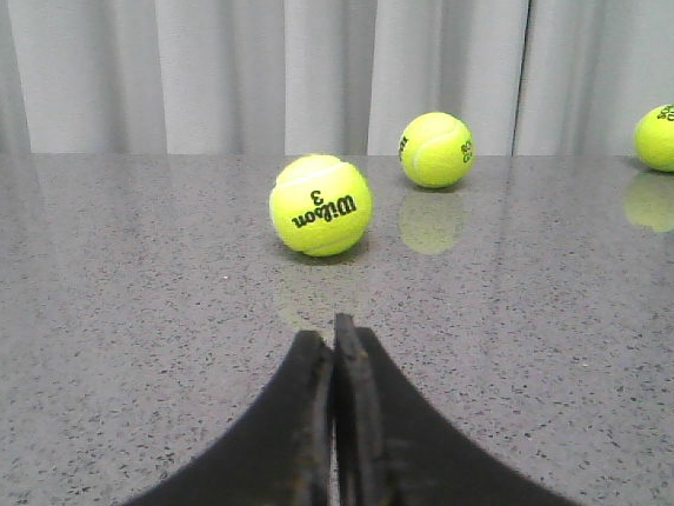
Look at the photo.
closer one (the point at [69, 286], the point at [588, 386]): The point at [588, 386]
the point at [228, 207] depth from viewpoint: 50.9 cm
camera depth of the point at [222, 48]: 63.1 cm
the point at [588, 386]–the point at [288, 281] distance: 18.3 cm
